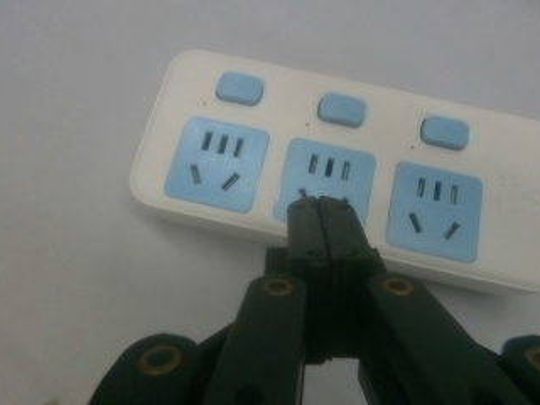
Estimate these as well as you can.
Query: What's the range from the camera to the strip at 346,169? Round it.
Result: 14 centimetres
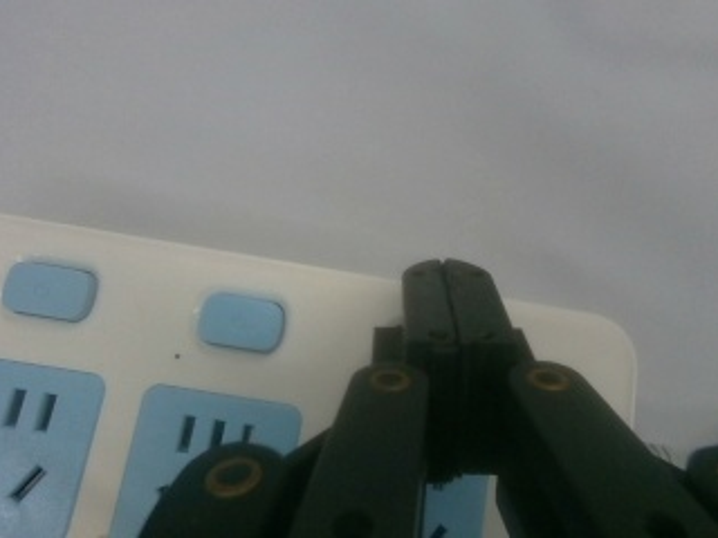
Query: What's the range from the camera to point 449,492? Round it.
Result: 10 centimetres
